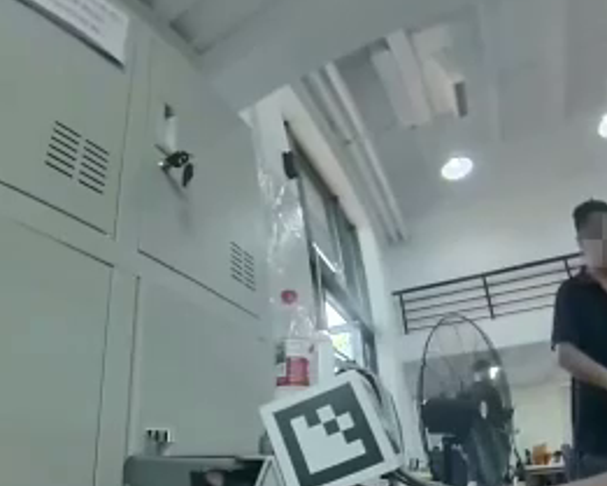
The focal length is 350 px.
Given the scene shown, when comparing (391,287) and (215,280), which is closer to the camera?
(215,280)

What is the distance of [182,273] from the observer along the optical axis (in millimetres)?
392

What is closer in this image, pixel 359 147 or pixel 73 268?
pixel 73 268

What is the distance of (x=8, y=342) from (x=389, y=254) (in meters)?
7.236

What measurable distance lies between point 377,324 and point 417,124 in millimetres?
2986

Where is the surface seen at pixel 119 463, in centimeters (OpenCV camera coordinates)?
(-13.6, 17.6, 21.7)

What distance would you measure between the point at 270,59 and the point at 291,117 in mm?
3155

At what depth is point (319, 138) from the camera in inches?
193.61

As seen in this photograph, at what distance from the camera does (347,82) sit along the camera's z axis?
4.978 m

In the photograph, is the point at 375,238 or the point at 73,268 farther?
the point at 375,238

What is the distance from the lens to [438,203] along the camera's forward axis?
23.046 ft

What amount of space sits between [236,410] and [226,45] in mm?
1643

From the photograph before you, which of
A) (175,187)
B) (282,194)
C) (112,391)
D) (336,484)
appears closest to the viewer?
(336,484)

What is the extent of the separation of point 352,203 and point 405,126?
1.373 m

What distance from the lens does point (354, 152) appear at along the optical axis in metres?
5.576

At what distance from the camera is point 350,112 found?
5.002m

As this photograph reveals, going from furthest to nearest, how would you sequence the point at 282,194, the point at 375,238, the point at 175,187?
1. the point at 375,238
2. the point at 282,194
3. the point at 175,187

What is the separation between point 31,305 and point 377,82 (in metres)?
5.407

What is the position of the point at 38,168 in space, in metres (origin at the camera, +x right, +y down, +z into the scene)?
(-0.213, -0.081, 0.253)

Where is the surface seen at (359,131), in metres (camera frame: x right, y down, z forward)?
(0.789, -1.499, 5.258)

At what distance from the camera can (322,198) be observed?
5.409 metres

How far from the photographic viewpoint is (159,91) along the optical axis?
1.638ft

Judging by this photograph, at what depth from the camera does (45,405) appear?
0.583 ft
